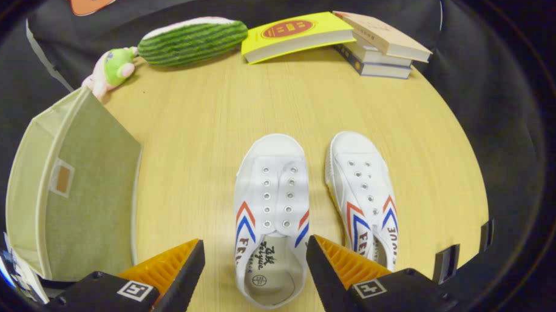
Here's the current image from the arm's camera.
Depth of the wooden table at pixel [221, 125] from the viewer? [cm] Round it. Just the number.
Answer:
30
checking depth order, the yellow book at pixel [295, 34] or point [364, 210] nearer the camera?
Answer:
point [364, 210]
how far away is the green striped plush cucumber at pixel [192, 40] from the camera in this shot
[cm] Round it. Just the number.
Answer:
33
